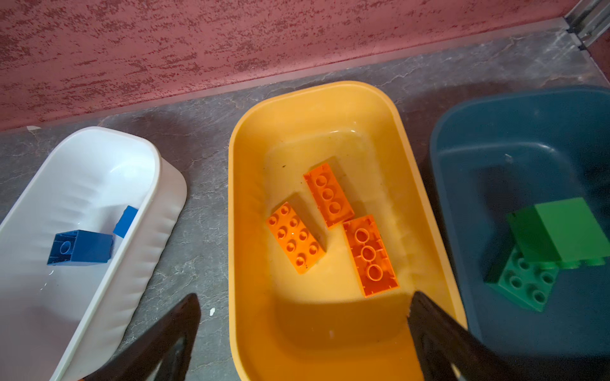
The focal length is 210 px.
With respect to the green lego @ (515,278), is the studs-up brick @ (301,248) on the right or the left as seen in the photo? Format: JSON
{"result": "left"}
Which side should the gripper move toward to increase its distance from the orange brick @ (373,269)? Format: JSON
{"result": "left"}
